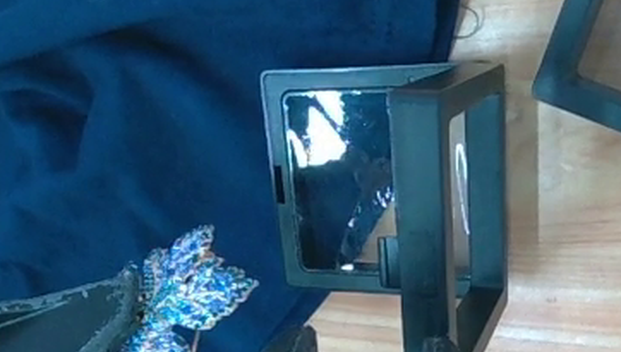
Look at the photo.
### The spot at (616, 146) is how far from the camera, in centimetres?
20 cm

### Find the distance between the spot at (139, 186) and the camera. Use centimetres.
27 cm

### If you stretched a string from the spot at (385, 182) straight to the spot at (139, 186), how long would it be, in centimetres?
9 cm

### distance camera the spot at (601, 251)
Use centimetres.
20 cm

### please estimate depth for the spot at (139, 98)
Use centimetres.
26 cm

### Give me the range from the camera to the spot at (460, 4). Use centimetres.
21 cm

